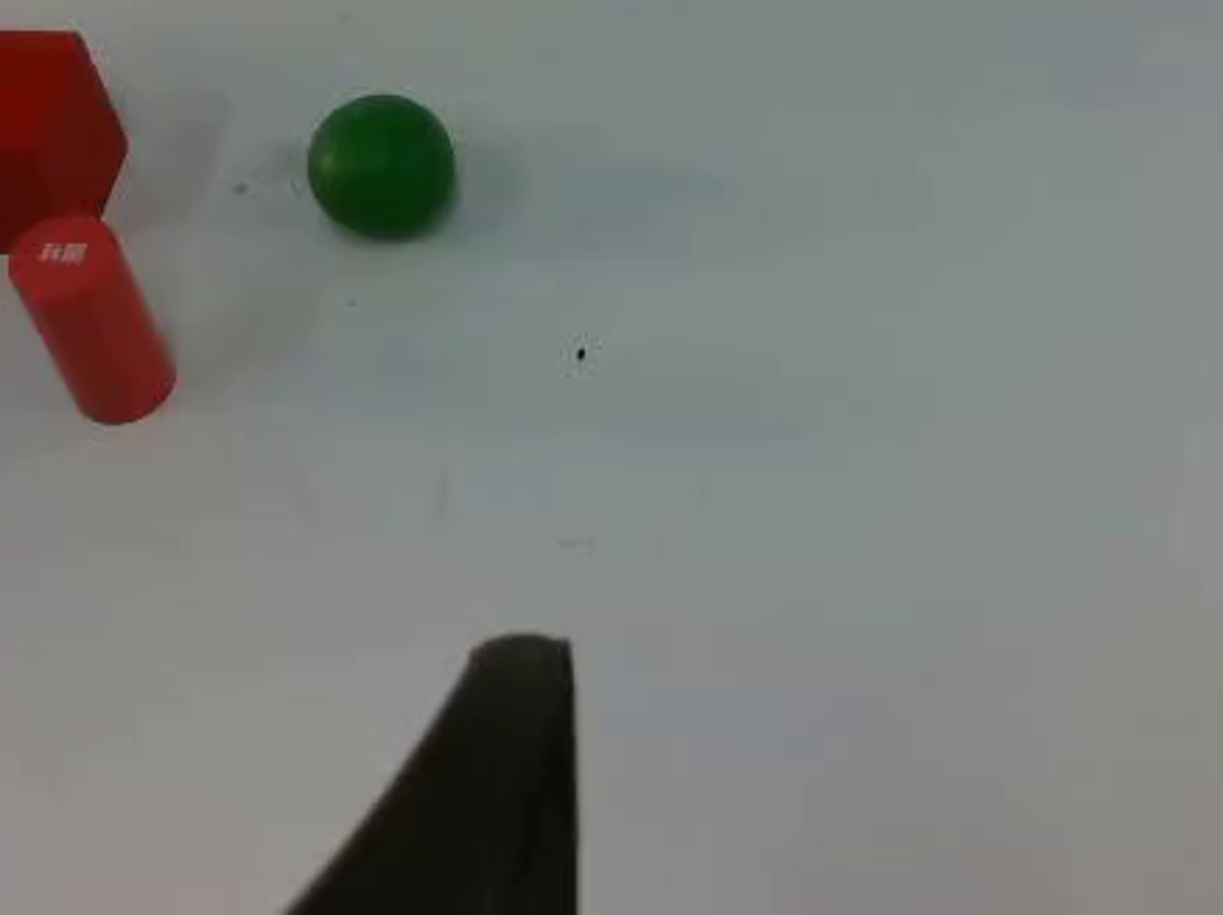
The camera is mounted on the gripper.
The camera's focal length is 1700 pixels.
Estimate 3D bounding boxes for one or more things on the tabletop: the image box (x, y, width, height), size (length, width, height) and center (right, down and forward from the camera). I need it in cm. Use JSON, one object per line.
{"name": "red cylinder", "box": [8, 215, 168, 210], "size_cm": [2.7, 2.5, 6.0], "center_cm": [-13.9, -3.5, 46.8]}
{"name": "green ball", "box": [308, 92, 148, 146], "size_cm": [4.1, 3.0, 3.9], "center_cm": [-6.8, -8.2, 50.8]}

